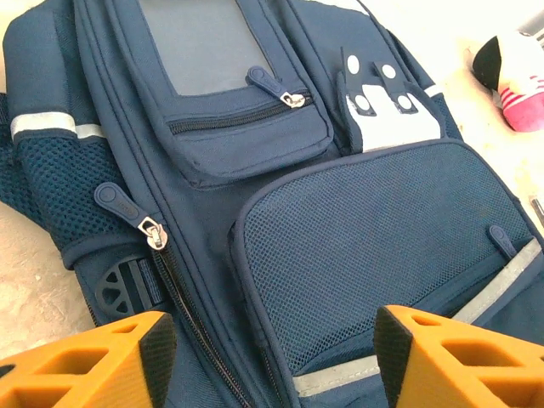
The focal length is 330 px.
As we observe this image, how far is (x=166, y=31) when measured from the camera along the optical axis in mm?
225

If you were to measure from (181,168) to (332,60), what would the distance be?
160mm

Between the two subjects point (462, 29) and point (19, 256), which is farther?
point (462, 29)

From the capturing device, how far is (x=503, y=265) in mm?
244

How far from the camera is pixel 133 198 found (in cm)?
17.7

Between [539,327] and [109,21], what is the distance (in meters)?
0.34

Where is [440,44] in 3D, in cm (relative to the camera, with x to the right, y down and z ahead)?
(32.2, -29.9, 61.8)

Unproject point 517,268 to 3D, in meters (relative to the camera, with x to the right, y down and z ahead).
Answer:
(0.178, 0.046, 0.236)

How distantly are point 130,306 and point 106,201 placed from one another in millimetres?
55

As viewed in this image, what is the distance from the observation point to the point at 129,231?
0.18m

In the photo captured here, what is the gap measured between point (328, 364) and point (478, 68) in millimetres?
668

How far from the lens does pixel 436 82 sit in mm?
542

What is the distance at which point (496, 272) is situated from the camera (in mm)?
239

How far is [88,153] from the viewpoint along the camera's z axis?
0.19 m

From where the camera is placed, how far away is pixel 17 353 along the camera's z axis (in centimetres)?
16.9

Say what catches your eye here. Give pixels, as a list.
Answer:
- mesh pocket [374, 247]

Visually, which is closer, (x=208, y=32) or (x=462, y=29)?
(x=208, y=32)

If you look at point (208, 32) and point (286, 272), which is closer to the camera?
point (286, 272)
